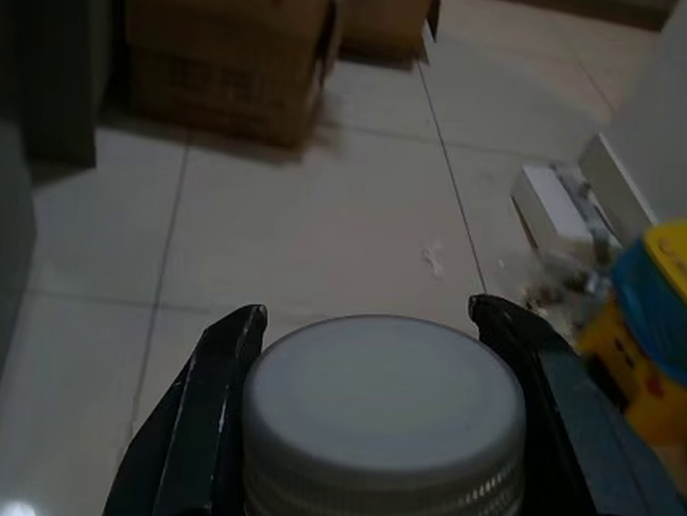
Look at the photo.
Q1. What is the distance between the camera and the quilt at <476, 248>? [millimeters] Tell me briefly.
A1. This image doesn't seem to have a quilt in it.

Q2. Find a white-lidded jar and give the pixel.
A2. <380, 433>

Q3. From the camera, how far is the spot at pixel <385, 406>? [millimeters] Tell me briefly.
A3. The z-distance from the camera to the spot at pixel <385, 406> is 76 mm.

